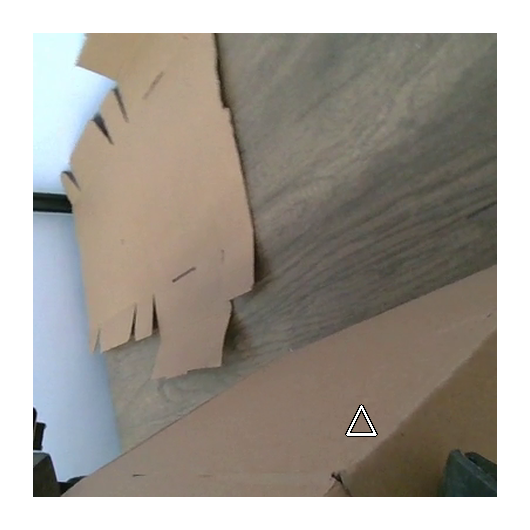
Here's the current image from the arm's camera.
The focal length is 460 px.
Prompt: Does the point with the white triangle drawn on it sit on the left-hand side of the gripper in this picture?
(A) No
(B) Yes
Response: (A) No

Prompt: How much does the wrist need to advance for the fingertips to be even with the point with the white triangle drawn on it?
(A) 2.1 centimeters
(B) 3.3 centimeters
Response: (A) 2.1 centimeters

